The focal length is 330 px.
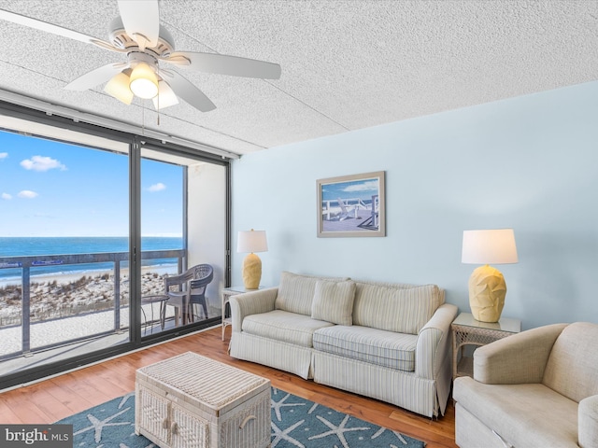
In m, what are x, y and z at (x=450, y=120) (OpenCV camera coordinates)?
(1.39, -0.95, 3.05)

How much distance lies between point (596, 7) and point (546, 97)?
1.14 m

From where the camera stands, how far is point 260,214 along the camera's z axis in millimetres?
4465

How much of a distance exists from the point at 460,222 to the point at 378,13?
1.98 metres

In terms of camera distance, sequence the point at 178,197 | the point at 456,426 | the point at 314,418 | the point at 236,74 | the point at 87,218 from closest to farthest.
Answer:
the point at 236,74
the point at 456,426
the point at 314,418
the point at 87,218
the point at 178,197

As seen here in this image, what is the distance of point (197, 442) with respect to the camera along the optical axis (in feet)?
5.80

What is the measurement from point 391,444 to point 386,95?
2.48 meters

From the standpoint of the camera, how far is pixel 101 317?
3.43 metres

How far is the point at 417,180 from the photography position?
3232mm

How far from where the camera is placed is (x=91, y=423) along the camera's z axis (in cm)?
227

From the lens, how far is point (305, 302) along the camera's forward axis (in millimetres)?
3492

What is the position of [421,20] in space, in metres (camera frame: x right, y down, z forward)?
(0.64, -1.06, 1.72)

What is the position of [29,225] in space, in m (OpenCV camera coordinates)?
(-2.37, 0.01, 2.93)

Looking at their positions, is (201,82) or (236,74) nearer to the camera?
(236,74)

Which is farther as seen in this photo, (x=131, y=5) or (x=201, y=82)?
(x=201, y=82)

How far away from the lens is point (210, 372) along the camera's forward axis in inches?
83.2

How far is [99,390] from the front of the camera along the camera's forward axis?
8.98 feet

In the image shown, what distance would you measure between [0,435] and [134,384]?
0.92 meters

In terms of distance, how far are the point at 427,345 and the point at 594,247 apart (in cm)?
145

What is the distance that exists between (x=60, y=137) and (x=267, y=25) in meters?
2.50

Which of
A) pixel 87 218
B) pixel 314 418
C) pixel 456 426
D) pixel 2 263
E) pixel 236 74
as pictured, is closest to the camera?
pixel 236 74

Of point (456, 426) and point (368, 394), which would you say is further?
point (368, 394)

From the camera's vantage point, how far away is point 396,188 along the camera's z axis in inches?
132
